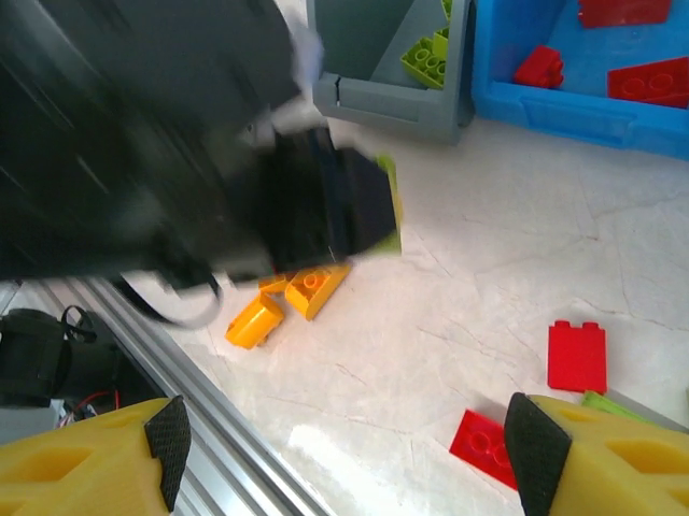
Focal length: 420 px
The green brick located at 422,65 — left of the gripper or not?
no

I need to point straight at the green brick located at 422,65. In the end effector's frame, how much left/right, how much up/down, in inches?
3.0 inches to the right and 2.4 inches up

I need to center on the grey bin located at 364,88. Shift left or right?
right

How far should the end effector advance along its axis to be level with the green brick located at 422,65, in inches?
14.7 inches

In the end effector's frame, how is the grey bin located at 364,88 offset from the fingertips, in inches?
0.7 inches to the right, 1.7 inches up and 13.1 inches forward

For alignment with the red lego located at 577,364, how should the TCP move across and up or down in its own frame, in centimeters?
14.3 centimeters to the right and 9.9 centimeters down

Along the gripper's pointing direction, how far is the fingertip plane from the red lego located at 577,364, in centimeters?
13.5 centimeters

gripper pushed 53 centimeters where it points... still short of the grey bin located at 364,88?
no

